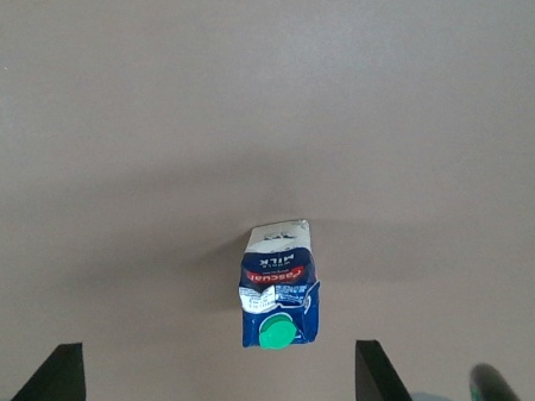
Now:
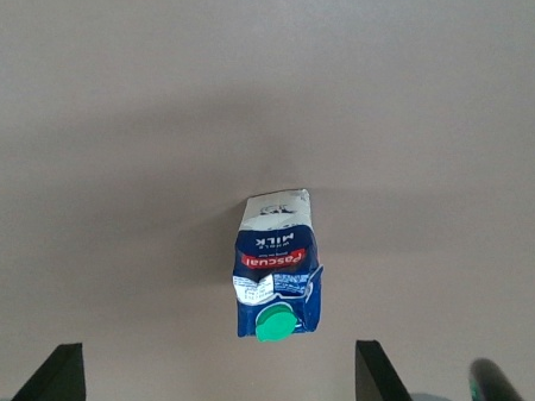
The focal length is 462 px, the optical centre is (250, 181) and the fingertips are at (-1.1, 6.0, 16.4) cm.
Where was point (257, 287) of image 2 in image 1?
[260, 296]
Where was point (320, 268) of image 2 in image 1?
[317, 283]
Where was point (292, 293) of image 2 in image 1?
[291, 303]
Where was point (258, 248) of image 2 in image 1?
[262, 267]
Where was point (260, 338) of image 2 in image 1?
[263, 346]
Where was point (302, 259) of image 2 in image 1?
[301, 275]
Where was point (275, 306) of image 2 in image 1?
[276, 316]
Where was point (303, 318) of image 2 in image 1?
[302, 329]
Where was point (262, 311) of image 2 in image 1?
[265, 320]
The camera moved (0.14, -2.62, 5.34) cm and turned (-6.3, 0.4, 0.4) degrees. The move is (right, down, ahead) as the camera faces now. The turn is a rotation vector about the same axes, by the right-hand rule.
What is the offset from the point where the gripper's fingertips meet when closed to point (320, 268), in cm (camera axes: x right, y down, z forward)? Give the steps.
In image 1: (317, 283)
Lens distortion: small
Corrected for the turn = (317, 283) rotated by (6.3, -0.4, -0.4) degrees = (313, 230)
Disparity in y = 230 - 268 = -38 px
Pixels from centre = 230 - 181 = 49 px
Depth = (focal length × move down - pixels from centre × move ahead) / disparity = (462 × (-2.62) - 49 × 5.34) / (-38) = (-1210.44 - 261.66) / (-38) = -1472.1 / (-38) = 38.7 cm
Right of the camera = (x - centre x) × depth / focal length = (320 - 250) × 38.7 / 462 = 5.9 cm
Down from the camera = (y - centre y) × depth / focal length = (268 - 181) × 38.7 / 462 = 7.3 cm
From the fingertips = (right, down, depth) - fingertips = (5.9, 7.3, 38.7) - (-1.1, 6.0, 16.4) = (7.0, 1.3, 22.3) cm
If I closed now, would that point be between the fingertips? no
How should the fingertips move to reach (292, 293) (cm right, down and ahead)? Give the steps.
In image 1: (291, 303)
Lens distortion: small
Corrected for the turn = (291, 303) rotated by (6.3, -0.4, -0.4) degrees = (288, 250)
Disparity in y = 250 - 293 = -43 px
Pixels from centre = 250 - 181 = 69 px
Depth = (focal length × move down - pixels from centre × move ahead) / disparity = (462 × (-2.62) - 69 × 5.34) / (-43) = (-1210.44 - 368.46) / (-43) = -1578.9 / (-43) = 36.7 cm
Right of the camera = (x - centre x) × depth / focal length = (292 - 250) × 36.7 / 462 = 3.3 cm
Down from the camera = (y - centre y) × depth / focal length = (293 - 181) × 36.7 / 462 = 8.9 cm
From the fingertips = (right, down, depth) - fingertips = (3.3, 8.9, 36.7) - (-1.1, 6.0, 16.4) = (4.4, 2.9, 20.3) cm
If I closed now, would that point be between the fingertips? no
